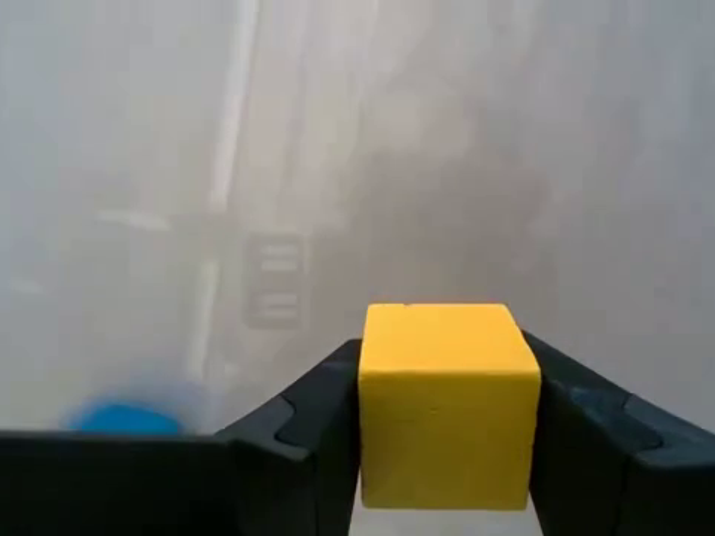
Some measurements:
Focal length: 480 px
In three-dimensional space, how far apart are point (312, 201) and the yellow block at (450, 402)?
Roughly 8.8 centimeters in a straight line.
Depth estimate for the yellow block at (450, 402), please.
Maybe 7.5 centimeters.
Work out how far point (198, 369) is from the camera's viewpoint.
Somewhere near 15.8 centimeters.
Find the distance between point (167, 410) and the camera.
The camera is 16.0 centimeters from point (167, 410).
What distance is point (46, 398) from the camera at?
Looks like 16.2 centimeters.
I want to know how far point (361, 219) is from point (167, 410).
9.0 centimeters
